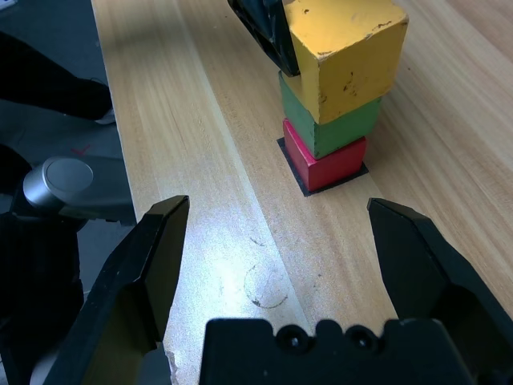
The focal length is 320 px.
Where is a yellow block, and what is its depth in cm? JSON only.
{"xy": [348, 40], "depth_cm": 12.5}
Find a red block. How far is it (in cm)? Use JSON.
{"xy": [319, 172], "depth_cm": 20.1}
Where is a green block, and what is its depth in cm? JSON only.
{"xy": [323, 139], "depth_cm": 17.3}
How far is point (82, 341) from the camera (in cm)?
6.4
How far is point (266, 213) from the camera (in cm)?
22.2
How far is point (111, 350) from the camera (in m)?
0.069
